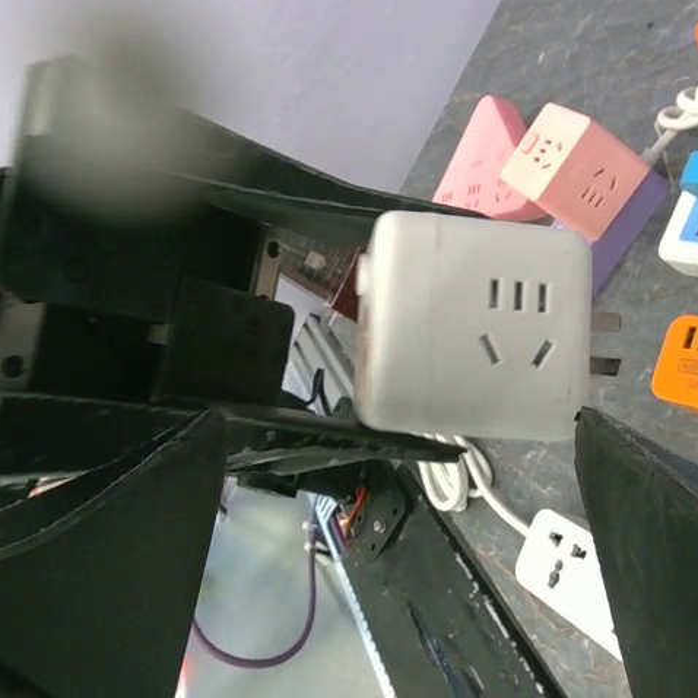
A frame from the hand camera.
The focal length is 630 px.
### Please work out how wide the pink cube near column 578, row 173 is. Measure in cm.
7.9cm

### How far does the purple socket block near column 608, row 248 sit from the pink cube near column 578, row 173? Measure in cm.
6.7cm

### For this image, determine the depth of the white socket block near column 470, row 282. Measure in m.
0.158m

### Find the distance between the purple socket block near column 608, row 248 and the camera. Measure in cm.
43.1cm

